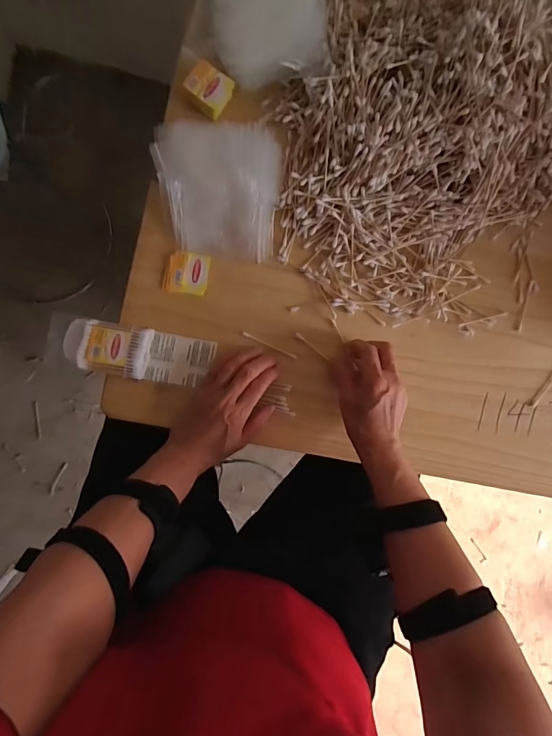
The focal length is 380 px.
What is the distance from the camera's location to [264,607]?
1.182ft

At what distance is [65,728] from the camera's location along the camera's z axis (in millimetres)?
194

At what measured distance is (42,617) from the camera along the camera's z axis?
223 mm

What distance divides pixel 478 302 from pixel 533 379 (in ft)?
0.403

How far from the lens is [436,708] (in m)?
0.274

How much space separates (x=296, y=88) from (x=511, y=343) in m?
0.413

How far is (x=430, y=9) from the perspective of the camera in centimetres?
43.6

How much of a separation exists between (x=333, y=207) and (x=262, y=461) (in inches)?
25.73

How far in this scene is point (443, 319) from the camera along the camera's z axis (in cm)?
46.8

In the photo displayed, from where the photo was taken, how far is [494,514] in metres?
0.977

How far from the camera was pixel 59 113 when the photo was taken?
0.866m

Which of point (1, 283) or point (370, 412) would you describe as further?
point (1, 283)

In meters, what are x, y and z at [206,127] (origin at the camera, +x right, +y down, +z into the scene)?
(-0.078, -0.268, 0.424)

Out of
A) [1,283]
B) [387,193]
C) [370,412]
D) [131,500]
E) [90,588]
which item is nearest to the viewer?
[90,588]

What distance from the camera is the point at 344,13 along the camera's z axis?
0.457m

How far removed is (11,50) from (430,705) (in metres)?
1.305

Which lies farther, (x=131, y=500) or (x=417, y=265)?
(x=417, y=265)

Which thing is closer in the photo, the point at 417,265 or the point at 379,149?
the point at 379,149

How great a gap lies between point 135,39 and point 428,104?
3.361 feet

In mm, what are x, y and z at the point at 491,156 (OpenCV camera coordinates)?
(243, -239, 429)

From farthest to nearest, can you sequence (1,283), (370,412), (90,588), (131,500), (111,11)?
(111,11) → (1,283) → (370,412) → (131,500) → (90,588)

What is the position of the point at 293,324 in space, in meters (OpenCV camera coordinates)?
(0.022, -0.053, 0.463)

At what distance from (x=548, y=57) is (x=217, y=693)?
2.143ft
